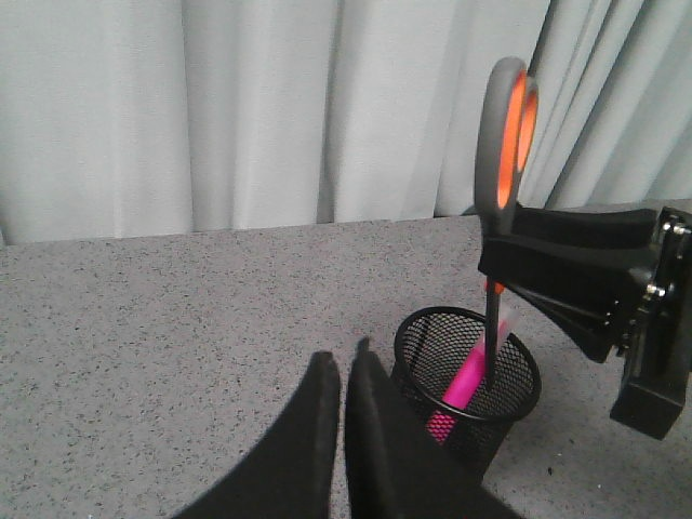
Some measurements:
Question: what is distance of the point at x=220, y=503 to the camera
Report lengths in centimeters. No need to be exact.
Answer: Maybe 6 cm.

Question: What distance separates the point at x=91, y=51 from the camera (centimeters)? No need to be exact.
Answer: I'd estimate 40 cm.

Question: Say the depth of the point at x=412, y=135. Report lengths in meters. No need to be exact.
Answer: Close to 0.55 m.

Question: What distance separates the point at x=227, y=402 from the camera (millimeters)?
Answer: The camera is 378 mm from the point at x=227, y=402.

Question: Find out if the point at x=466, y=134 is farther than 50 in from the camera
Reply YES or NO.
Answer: NO

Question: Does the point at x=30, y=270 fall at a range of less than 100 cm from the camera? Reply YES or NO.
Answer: YES

